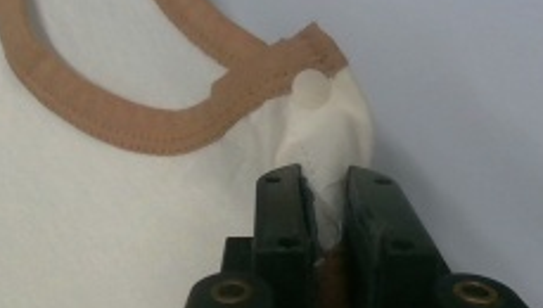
Looking at this photo, is point <235, 133> or point <537, 22> farther from where the picture was taken? -> Point <537, 22>
Is point <525, 176> less than 20 in from the camera? -> Yes
distance camera point <262, 10> -> 7.5 in
which is nearer, point <152, 204> or point <454, 167> -> Point <152, 204>
Camera distance of point <494, 110>? -> 6.7 in
What is the direct line distance between point <454, 167> and point <494, 110>? -> 1.0 in
How far does point <152, 204> sit from point <525, 176>? -> 4.4 in
Could you work out the distance between point <235, 133> and point <262, 10>? -> 3.0 in
